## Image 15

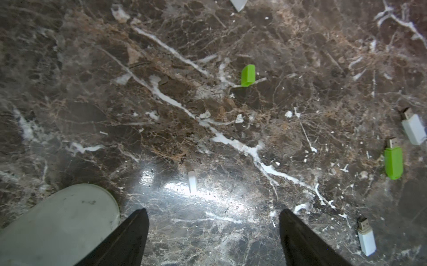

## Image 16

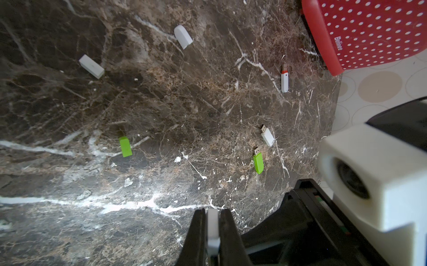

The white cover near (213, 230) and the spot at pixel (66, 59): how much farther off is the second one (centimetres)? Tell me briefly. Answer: Roughly 5.4cm.
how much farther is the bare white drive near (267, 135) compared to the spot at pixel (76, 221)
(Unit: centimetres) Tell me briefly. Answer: Estimated 16.1cm.
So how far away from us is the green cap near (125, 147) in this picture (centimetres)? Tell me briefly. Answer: It's 15.0cm away.
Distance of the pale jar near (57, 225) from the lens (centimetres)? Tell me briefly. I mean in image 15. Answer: That's 10.0cm.
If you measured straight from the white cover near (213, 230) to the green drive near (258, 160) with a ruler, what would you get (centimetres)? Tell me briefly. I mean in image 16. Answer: Approximately 24.3cm.
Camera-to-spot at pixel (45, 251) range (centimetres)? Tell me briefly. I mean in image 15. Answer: It's roughly 8.7cm from the lens.
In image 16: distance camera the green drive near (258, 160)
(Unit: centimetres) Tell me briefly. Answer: I'd say 30.0cm.
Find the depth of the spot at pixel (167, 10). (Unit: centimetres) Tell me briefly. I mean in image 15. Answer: Around 14.7cm.
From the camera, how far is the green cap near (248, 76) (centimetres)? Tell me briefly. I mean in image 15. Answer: Around 14.9cm.
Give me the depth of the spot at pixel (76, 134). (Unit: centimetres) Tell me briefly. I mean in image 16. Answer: Looks like 14.0cm.
